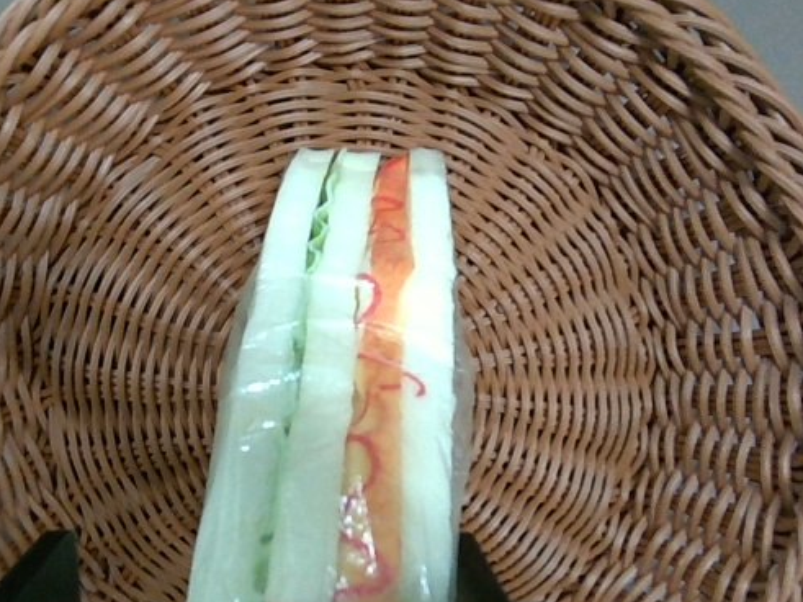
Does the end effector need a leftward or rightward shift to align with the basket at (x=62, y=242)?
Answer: left
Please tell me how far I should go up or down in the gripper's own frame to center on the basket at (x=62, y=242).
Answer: up: 7.6 cm
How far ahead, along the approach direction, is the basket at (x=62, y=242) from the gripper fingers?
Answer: roughly 6.8 cm
